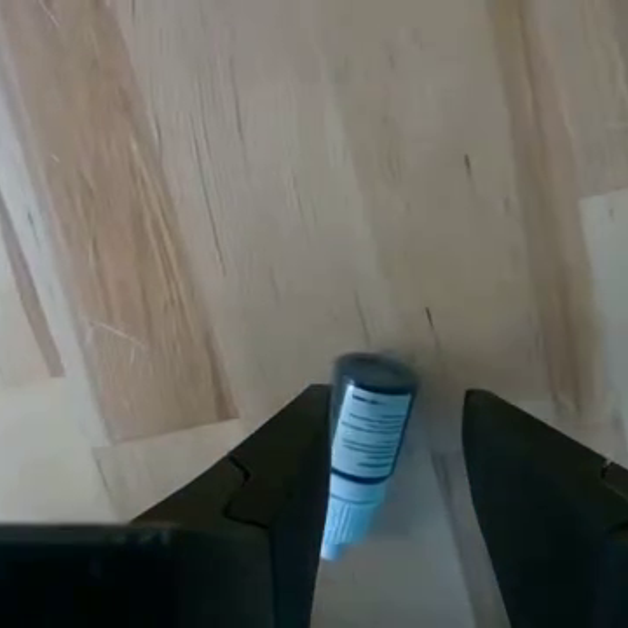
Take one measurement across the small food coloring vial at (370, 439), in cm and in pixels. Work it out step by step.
True span ≈ 4.0 cm
Opposite edges: (365, 533), (376, 355)
Apparent span = √((376 - 365)² + (533 - 355)²) = 178 px
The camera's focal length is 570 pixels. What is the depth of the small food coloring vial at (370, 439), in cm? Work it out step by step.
Distance = focal length × true span / apparent span = 570 × 4.0 / 178 = 12.8 cm
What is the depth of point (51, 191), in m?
0.139
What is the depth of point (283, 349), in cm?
13.6
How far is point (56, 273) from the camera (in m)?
0.143
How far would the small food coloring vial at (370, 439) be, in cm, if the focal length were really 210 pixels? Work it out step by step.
Distance = focal length × true span / apparent span = 210 × 4.0 / 178 = 4.7 cm
